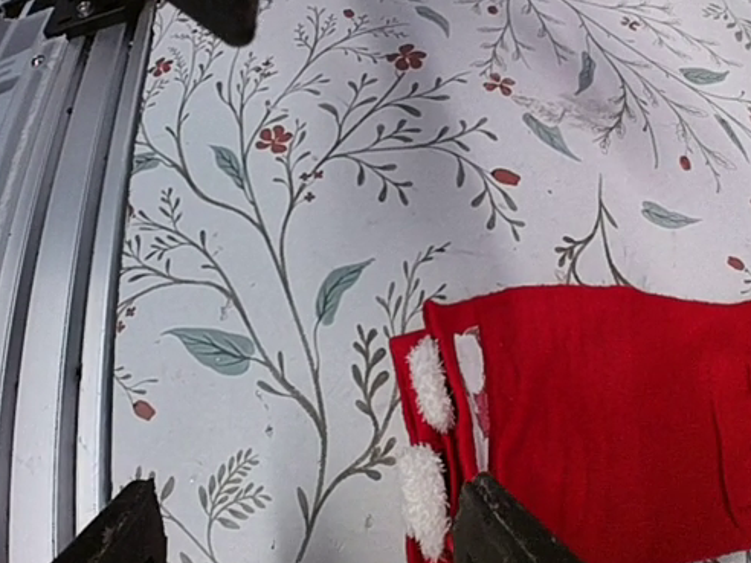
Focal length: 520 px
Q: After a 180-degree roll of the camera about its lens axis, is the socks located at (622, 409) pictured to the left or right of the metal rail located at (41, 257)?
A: Left
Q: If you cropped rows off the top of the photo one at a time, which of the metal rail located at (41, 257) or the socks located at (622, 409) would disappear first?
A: The metal rail
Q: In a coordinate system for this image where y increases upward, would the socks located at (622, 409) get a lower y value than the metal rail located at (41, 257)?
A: Yes
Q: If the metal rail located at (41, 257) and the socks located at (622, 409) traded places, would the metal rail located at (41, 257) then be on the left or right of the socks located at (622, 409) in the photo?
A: Right
